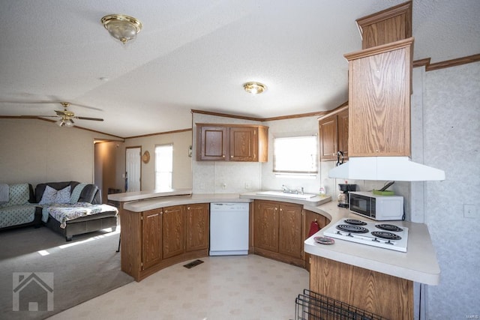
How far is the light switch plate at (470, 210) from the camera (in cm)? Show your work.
Opposite edges: (463, 209), (478, 209)
True size ≈ 13.0 cm
Size in the image = 478 − 463 = 15 px
Focal length ≈ 230 px
Distance = focal length × true size / size in the image = 230 × 13.0 / 15 = 199.3 cm
